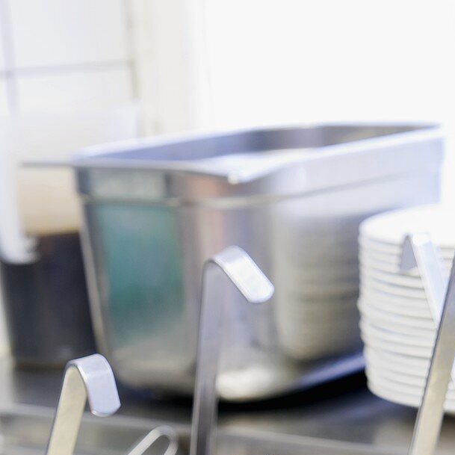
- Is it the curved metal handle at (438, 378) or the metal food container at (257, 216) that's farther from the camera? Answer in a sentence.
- Of the curved metal handle at (438, 378) and the metal food container at (257, 216), the one farther from the camera is the metal food container.
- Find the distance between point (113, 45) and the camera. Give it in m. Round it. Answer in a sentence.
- The camera is separated from point (113, 45) by 1.9 metres.
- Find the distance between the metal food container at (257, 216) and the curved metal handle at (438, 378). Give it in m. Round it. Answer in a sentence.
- The estimated distance from the curved metal handle at (438, 378) to the metal food container at (257, 216) is 0.3 metres.
